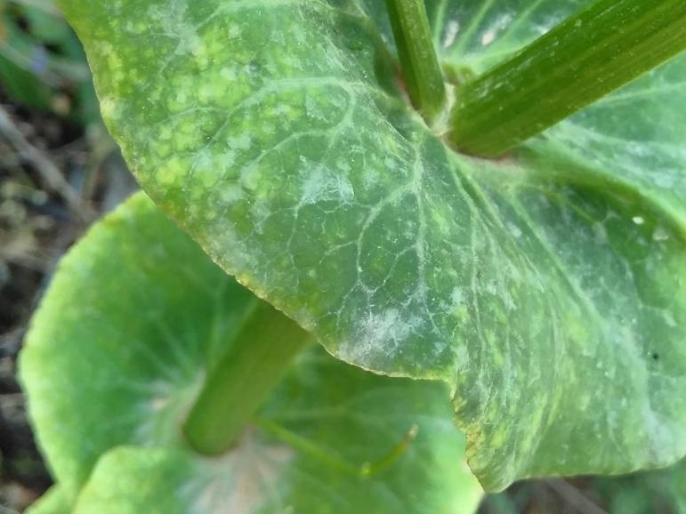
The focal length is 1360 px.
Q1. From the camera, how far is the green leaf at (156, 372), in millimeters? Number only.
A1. 201

